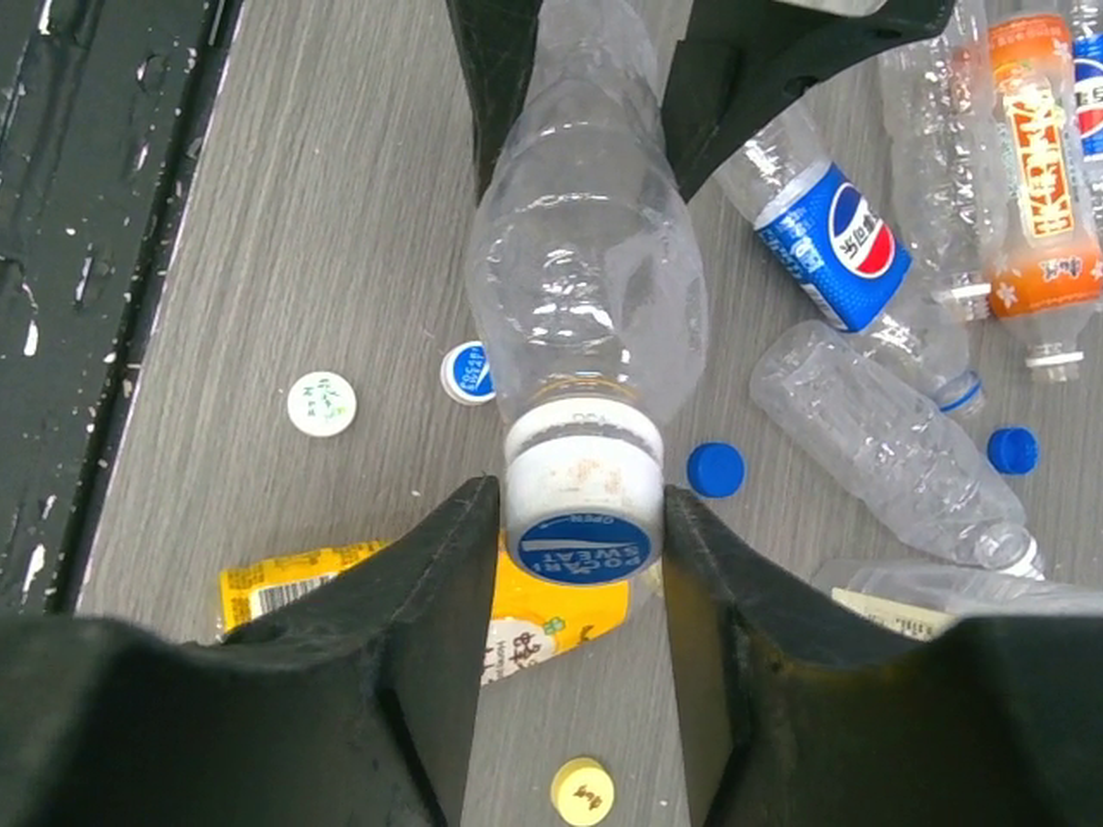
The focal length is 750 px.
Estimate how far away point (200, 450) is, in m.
0.329
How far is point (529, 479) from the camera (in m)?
0.132
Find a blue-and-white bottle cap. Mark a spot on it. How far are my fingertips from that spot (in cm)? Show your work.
Where the fingertips would meet: pixel (574, 500), depth ≈ 14.9 cm
Blue-and-white bottle cap: pixel (466, 378), depth ≈ 35.5 cm
Ahead = object depth − fingertip depth = 35.5 − 14.9 = 20.6 cm
Right of the fingertips ≈ -5.6 cm
Down from the fingertips ≈ -3.5 cm
Total distance = √(ahead² + right² + down²) = √(20.6² + (-5.6)² + (-3.5)²) = 21.6 cm
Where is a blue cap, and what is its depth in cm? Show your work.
Pixel: (716, 460)
Edges: (688, 470), (745, 470)
Span in the image = 745 − 688 = 57 px
Real span ≈ 3.2 cm
Distance = focal length × real span / span in the image = 750 × 3.2 / 57 = 42.1 cm
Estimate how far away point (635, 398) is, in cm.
14.5
